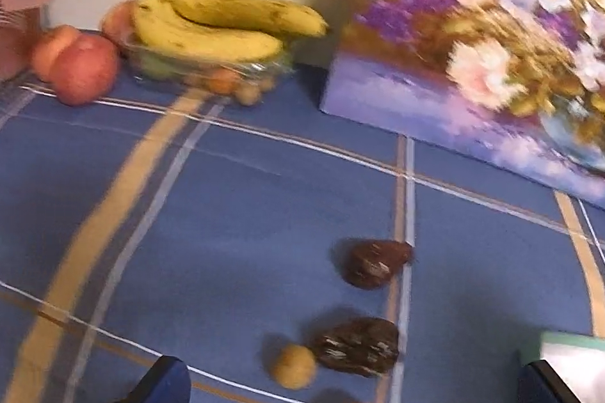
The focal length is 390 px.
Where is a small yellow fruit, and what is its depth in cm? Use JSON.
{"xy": [296, 364], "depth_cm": 21.7}
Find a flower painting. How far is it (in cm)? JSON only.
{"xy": [554, 62], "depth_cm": 34.2}
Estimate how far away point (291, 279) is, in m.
0.272
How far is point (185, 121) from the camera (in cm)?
34.3
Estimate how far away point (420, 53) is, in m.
0.355
